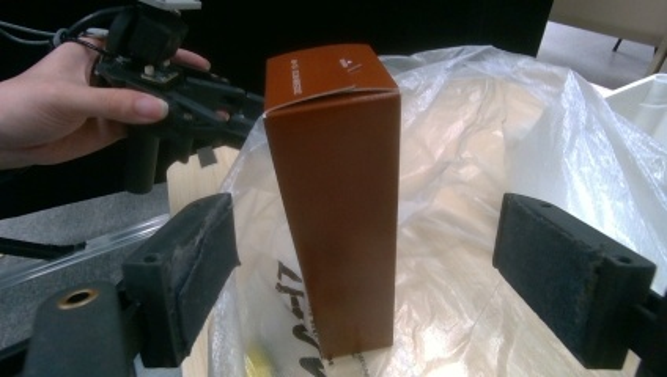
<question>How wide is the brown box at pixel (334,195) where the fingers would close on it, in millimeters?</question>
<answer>48 mm</answer>
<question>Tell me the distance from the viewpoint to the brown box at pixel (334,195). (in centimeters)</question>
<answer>13.8 cm</answer>
